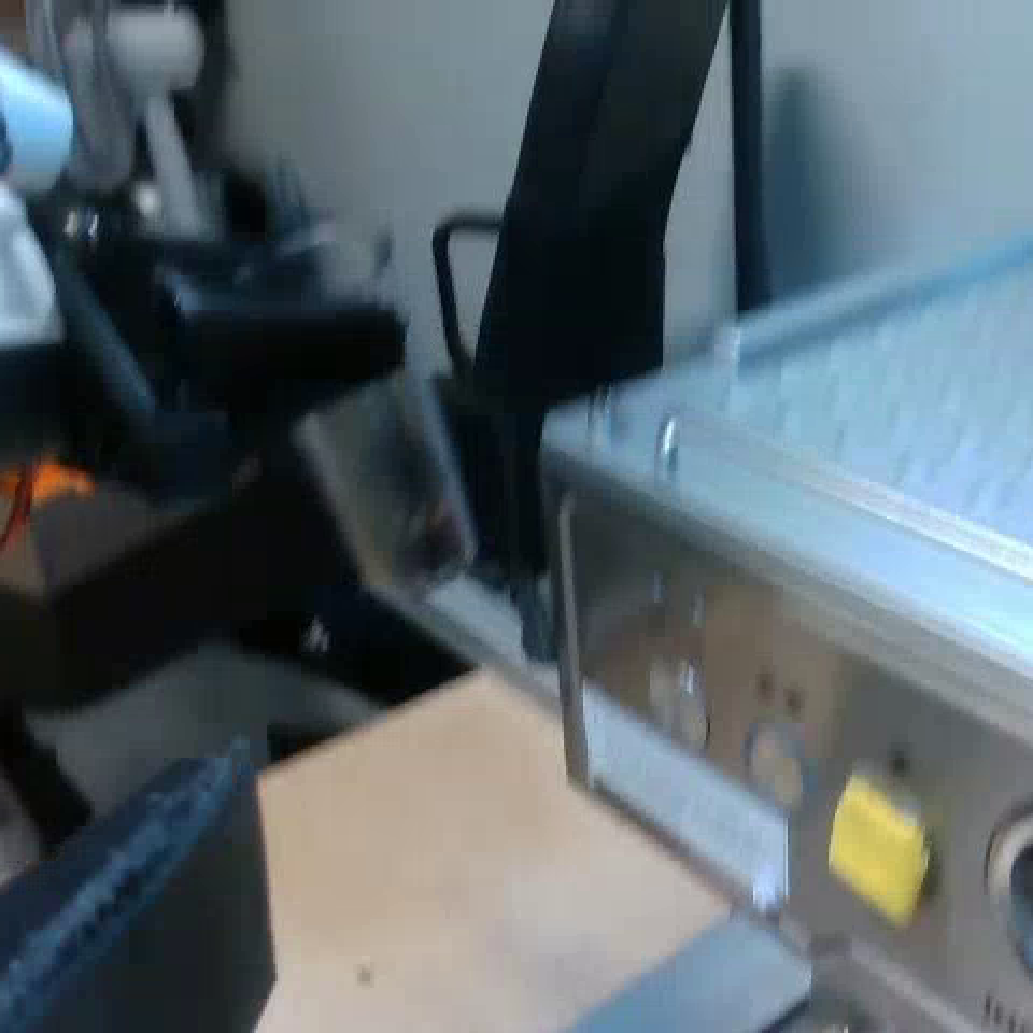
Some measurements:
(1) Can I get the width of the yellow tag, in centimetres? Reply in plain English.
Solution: I'd put it at 2.1 centimeters.
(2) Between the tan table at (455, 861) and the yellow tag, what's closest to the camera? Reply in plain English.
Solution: Should be the yellow tag.
